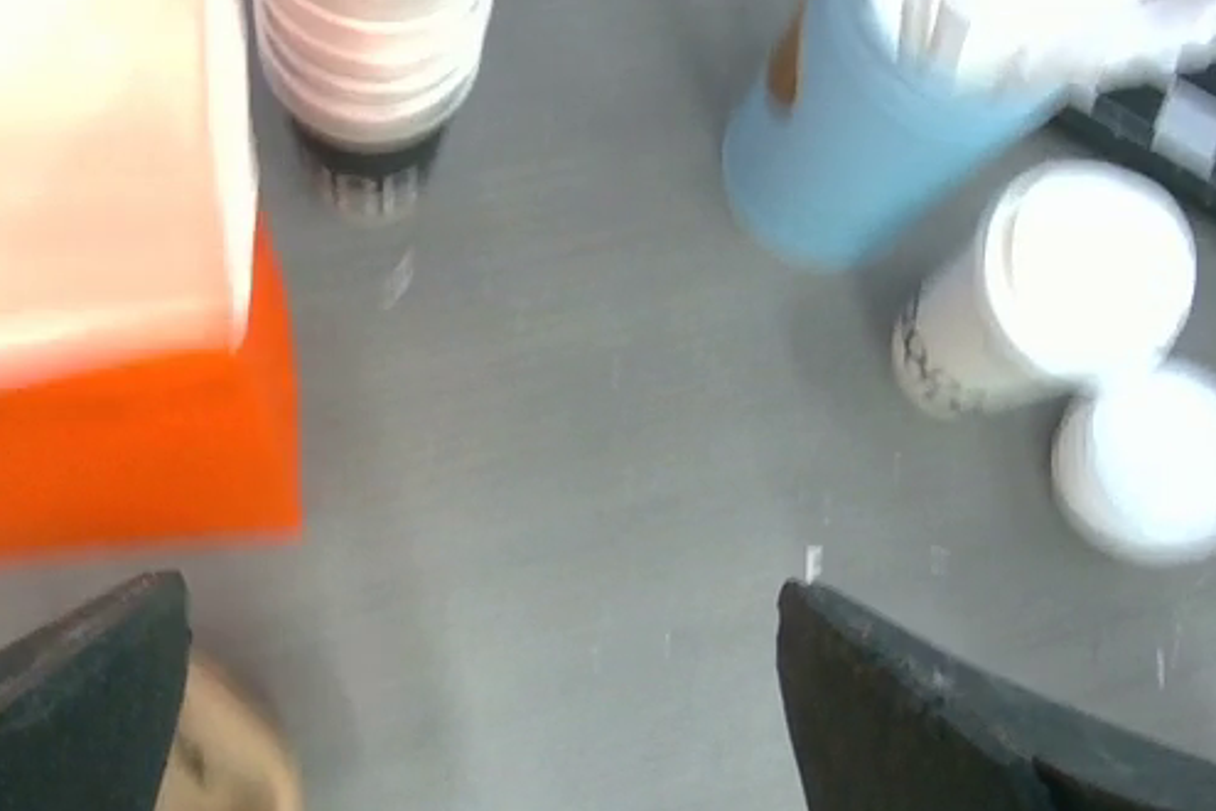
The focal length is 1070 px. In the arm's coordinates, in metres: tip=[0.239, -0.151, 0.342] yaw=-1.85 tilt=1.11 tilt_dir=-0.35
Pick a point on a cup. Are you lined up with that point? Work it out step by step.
Cup: at (1052, 308)
Going straight down, the gripper lands at: (388, 683)
Error right in the picture ~ 0.255 m
Error up in the picture ~ 0.144 m
Picture right, in the arm's axes = (cos(yaw), sin(yaw)) = (cos(-1.85), sin(-1.85)) = (-0.276, -0.961)
Picture up, in the arm's axes = (-sin(yaw), cos(yaw)) = (0.961, -0.276)
Move = error right * picture right + error up * picture up = 0.255 * (-0.276, -0.961) + 0.144 * (0.961, -0.276) = (0.068, -0.285) m
Target = tip + move = (0.239, -0.151) + (0.068, -0.285) = (0.307, -0.436) m
Length of the move = sqrt(0.068**2 + (-0.285)**2) = 0.293 m
Lined up (within 0.02 m)? 0.293 >= 0.02, so no
